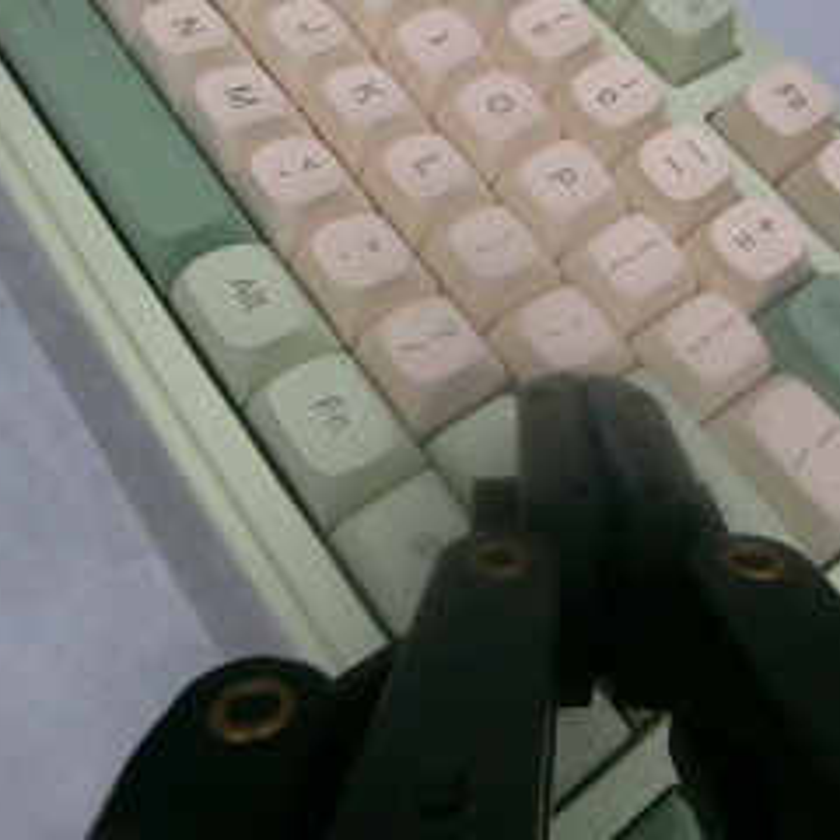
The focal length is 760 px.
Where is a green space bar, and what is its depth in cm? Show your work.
Position in the image: (155, 183)
Opposite edges: (68, 151), (155, 92)
Apparent span = sqrt((155 - 68)^2 + (151 - 92)^2) = 105 px
Actual span: about 1.7 cm
Depth = focal length * actual span / apparent span = 760 * 1.7 / 105 = 12.3 cm
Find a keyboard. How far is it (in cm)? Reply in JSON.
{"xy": [379, 204], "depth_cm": 12.9}
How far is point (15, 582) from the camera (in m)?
0.117
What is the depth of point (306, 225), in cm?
12.1
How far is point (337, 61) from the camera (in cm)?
13.6
